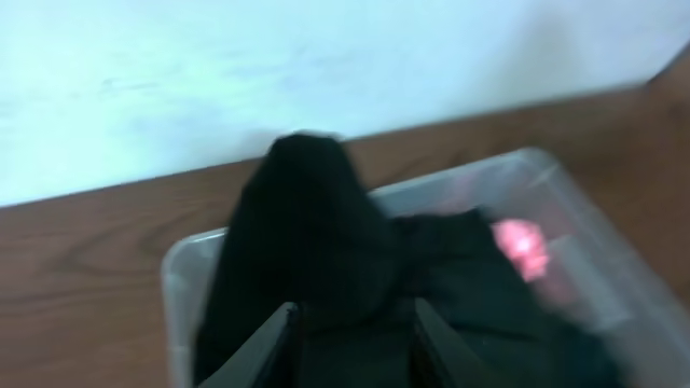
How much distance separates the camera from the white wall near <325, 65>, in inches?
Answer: 16.8 in
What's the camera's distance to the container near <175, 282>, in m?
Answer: 0.269 m
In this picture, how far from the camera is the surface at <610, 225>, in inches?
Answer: 19.4 in
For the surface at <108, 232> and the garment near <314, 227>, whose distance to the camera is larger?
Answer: The surface at <108, 232>
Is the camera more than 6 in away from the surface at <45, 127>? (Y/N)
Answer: Y
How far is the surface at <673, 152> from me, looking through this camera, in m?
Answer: 0.587 m
